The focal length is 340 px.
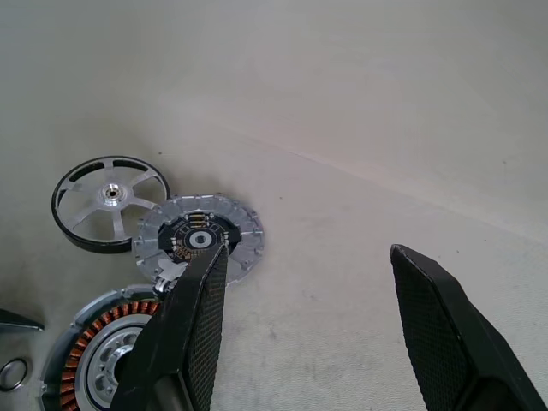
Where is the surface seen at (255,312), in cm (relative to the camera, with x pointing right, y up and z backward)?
(-1.2, -7.3, -22.2)

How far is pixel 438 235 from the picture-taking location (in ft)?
0.807

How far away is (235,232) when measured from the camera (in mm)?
251

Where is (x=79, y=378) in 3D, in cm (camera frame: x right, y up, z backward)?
(-10.9, -9.9, -18.5)

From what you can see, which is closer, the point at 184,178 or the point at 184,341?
the point at 184,341

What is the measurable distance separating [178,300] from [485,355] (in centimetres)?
6.3

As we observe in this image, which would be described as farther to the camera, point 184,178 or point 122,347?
point 184,178

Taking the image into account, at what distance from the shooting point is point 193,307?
0.242ft

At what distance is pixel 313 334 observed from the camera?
8.34 inches

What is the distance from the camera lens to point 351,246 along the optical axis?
9.69 inches

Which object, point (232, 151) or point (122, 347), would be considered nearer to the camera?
point (122, 347)

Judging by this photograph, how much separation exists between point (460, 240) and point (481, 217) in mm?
28

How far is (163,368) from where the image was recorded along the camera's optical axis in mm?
61

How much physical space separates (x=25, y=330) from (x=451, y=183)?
13.16 inches

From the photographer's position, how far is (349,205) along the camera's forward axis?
26.8 cm

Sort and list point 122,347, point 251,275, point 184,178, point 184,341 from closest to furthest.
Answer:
point 184,341, point 122,347, point 251,275, point 184,178

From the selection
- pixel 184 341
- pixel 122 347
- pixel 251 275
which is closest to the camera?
pixel 184 341

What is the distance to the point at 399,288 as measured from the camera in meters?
0.100

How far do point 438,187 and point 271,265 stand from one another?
148 mm

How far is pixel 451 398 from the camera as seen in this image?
0.070 metres

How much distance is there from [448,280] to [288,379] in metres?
0.148

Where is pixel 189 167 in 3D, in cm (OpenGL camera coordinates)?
(-7.6, 3.1, -30.6)

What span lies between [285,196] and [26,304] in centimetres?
20.8
